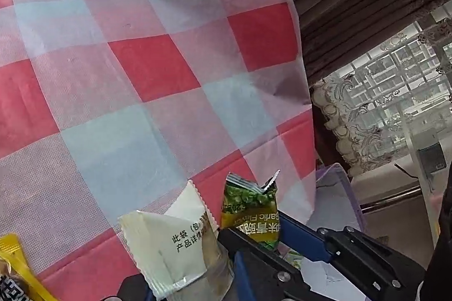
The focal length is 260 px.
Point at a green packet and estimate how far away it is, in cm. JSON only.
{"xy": [248, 204], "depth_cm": 14.6}
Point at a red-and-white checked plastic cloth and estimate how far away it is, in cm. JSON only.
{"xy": [132, 33], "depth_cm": 16.0}
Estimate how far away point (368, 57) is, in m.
1.193
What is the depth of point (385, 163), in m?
1.400
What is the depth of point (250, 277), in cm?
9.4
